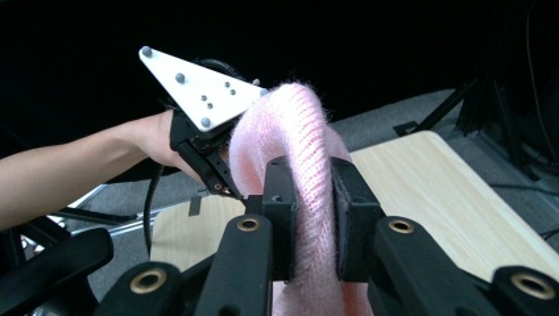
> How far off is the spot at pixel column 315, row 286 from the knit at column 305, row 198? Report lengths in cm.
2.5 centimeters
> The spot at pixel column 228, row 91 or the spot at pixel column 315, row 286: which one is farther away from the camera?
the spot at pixel column 228, row 91
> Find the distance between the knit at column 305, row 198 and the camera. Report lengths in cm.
8.4 centimeters
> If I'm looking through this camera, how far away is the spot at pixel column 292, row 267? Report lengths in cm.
8.2 centimeters
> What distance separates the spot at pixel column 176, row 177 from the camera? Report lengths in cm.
151.2 centimeters
